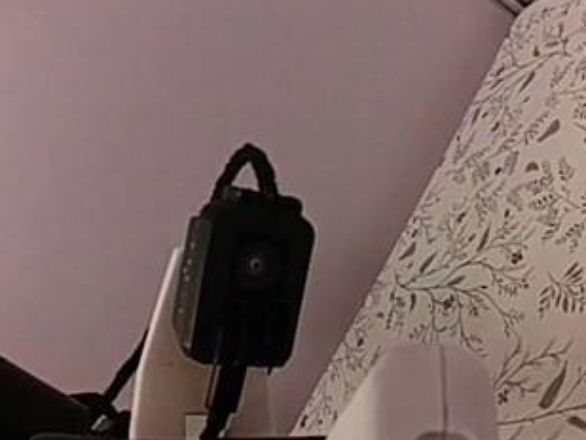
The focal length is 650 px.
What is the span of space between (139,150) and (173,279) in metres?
0.571

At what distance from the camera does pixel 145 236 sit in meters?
0.760

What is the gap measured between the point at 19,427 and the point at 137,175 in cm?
55.3

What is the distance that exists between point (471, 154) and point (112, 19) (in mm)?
451

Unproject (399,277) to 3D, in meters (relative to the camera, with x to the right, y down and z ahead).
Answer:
(0.117, 0.065, 0.711)

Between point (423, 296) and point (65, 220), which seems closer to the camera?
point (423, 296)

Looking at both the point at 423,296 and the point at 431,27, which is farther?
the point at 431,27

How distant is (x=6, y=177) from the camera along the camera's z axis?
28.50 inches

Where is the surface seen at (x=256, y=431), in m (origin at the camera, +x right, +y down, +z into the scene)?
(-0.014, 0.072, 0.215)

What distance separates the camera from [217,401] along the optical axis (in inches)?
8.11

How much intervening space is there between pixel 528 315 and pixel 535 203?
0.115m

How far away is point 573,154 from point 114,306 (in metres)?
0.540

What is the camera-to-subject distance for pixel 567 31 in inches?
24.40

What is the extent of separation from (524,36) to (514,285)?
1.215 feet

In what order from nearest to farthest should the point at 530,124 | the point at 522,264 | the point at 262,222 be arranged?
the point at 262,222 → the point at 522,264 → the point at 530,124

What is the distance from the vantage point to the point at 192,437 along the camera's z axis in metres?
0.209

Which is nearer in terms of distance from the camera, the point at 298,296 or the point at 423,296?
the point at 298,296

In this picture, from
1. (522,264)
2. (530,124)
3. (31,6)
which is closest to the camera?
(522,264)

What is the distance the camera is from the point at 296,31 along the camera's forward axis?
781 millimetres

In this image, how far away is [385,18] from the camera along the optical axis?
804mm

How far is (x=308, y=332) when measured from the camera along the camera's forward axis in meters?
0.797

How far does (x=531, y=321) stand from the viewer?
44.7 centimetres

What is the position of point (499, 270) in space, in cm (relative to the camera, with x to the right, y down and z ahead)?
(17.2, 4.4, 52.5)
